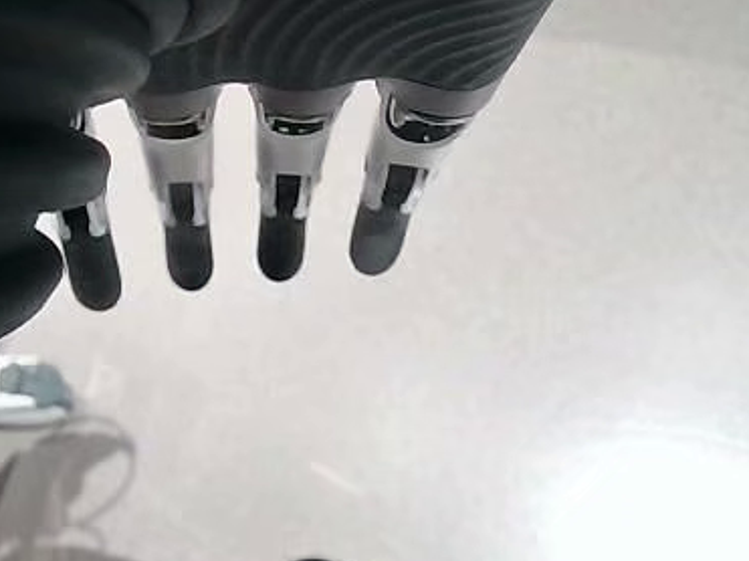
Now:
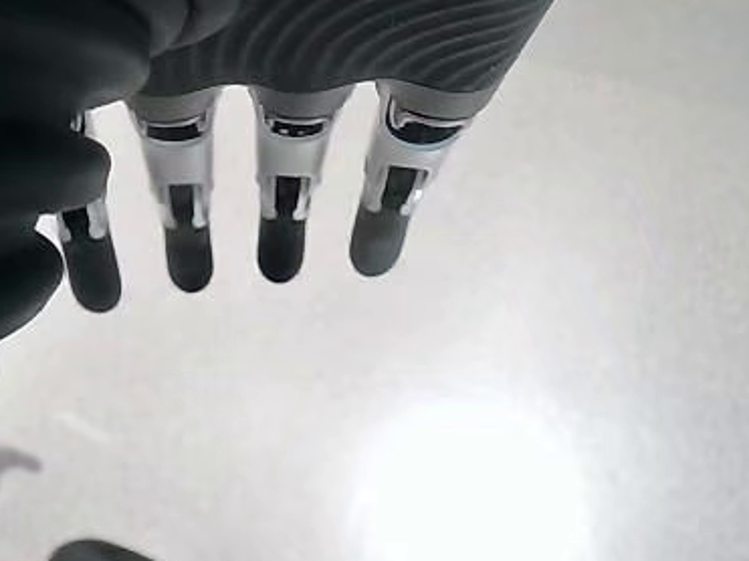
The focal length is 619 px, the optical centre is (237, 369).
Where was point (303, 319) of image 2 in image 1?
[545, 361]
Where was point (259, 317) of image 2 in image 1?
[497, 357]
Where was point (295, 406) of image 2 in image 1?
[533, 449]
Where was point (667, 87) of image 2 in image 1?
out of view
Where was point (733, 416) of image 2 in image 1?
out of view
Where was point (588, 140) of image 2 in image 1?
out of view
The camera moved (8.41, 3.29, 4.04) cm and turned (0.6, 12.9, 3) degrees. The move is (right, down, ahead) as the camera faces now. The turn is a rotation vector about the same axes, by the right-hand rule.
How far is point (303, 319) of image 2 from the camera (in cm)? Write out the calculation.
Same point in image 1: (545, 361)
Lens distortion: small
Corrected for the turn = (545, 361) rotated by (-0.6, -12.9, -3) degrees = (386, 357)
Disparity in x = 386 - 303 = 83 px
Pixels from centre = 386 - 237 = 149 px
Depth = (focal length × move right - pixels from centre × move ahead) / disparity = (619 × 8.41 - 149 × 4.04) / 83 = (5205.79 - 601.96) / 83 = 4603.83 / 83 = 55.5 cm
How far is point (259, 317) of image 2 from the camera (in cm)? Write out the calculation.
Same point in image 1: (497, 357)
Lens distortion: small
Corrected for the turn = (497, 357) rotated by (-0.6, -12.9, -3) degrees = (344, 355)
Disparity in x = 344 - 259 = 85 px
Pixels from centre = 344 - 237 = 107 px
Depth = (focal length × move right - pixels from centre × move ahead) / disparity = (619 × 8.41 - 107 × 4.04) / 85 = (5205.79 - 432.28) / 85 = 4773.51 / 85 = 56.2 cm
